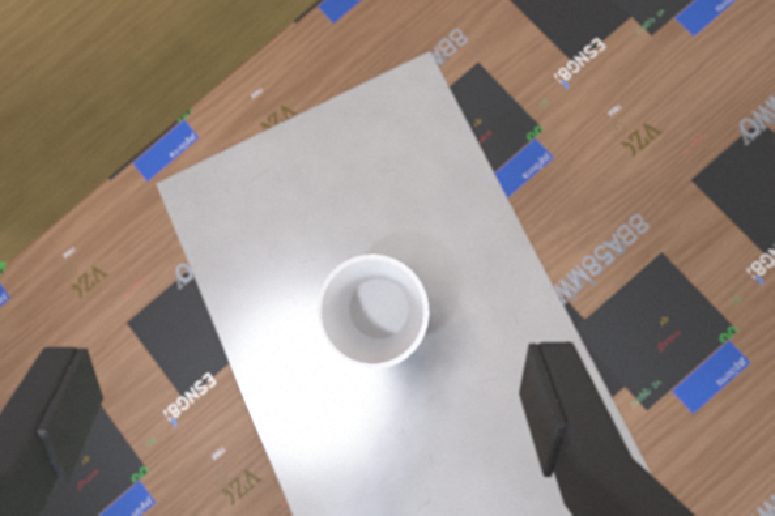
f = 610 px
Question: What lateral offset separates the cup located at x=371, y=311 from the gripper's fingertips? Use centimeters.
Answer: 2.7 centimeters right.

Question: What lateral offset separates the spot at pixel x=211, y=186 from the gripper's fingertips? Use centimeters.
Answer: 11.4 centimeters left.

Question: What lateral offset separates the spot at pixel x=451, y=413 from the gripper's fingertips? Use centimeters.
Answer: 9.0 centimeters right.

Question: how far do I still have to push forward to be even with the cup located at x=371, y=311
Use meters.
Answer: 0.285 meters.

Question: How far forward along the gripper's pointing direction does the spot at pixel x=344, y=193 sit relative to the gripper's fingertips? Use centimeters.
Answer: 35.5 centimeters.

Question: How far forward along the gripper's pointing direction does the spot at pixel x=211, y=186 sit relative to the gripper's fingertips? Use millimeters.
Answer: 370 millimeters.

